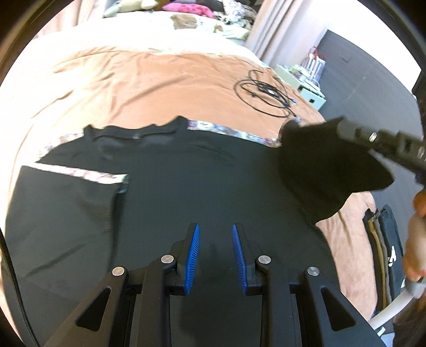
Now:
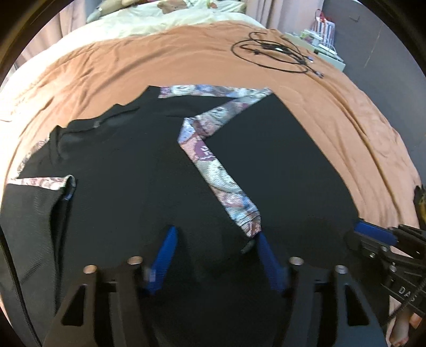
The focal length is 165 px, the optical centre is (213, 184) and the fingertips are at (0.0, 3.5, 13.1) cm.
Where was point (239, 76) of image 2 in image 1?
[240, 119]
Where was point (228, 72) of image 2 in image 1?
[233, 114]
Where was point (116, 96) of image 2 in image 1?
[148, 114]
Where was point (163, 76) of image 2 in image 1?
[184, 106]
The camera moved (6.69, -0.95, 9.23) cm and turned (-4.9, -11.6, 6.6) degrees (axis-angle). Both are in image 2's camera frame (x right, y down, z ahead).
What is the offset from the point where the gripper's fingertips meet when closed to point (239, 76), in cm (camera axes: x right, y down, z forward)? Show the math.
In image 1: (240, 119)
Lens distortion: too large to triangulate
Depth by eye ≈ 22.7 cm
Right of the camera ≈ 4.3 cm
Down from the camera ≈ -17.8 cm
Offset = (right, down, depth) - fingertips = (4.3, -17.8, 22.7) - (0.0, 3.5, 13.1) = (4.3, -21.3, 9.6) cm
If I closed now, would that point be between the fingertips? no
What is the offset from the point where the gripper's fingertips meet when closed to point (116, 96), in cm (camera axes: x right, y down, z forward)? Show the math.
In image 1: (148, 114)
Lens distortion: too large to triangulate
Depth by eye ≈ 19.6 cm
Right of the camera ≈ -15.1 cm
Down from the camera ≈ -13.6 cm
Offset = (right, down, depth) - fingertips = (-15.1, -13.6, 19.6) - (0.0, 3.5, 13.1) = (-15.1, -17.1, 6.5) cm
If I closed now, would that point be between the fingertips? no
